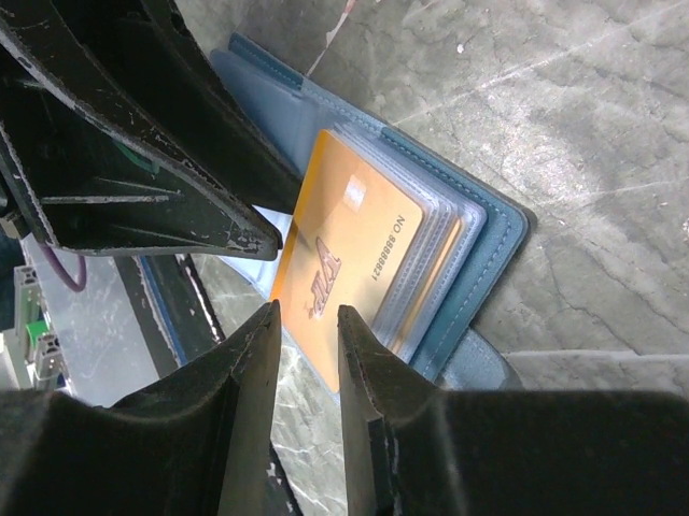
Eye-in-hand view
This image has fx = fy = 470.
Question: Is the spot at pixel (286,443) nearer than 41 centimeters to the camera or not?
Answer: Yes.

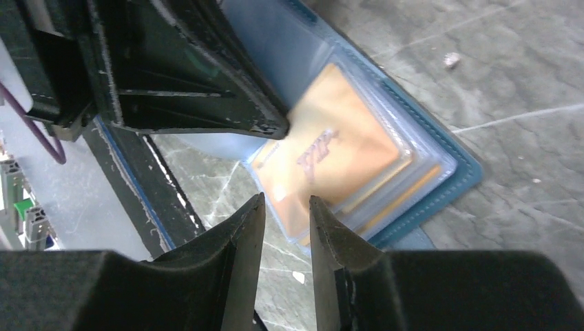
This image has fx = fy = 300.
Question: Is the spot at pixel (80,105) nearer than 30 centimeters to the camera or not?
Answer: Yes.

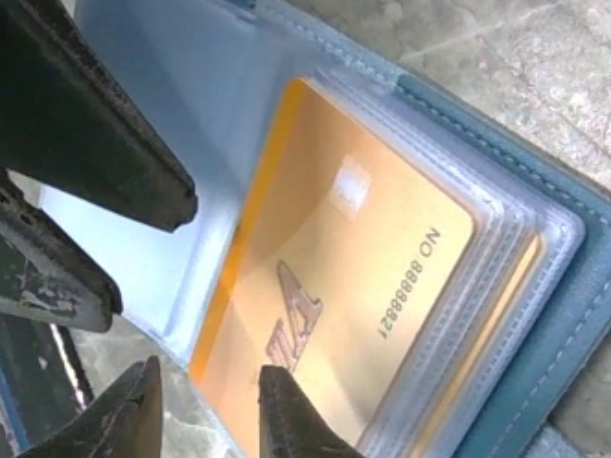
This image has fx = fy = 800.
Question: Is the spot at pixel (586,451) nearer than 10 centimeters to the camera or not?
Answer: No.

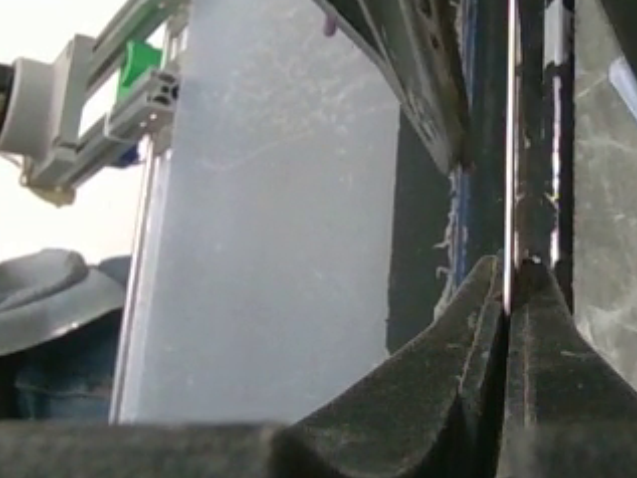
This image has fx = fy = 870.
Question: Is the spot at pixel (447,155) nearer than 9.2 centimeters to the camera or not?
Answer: No.

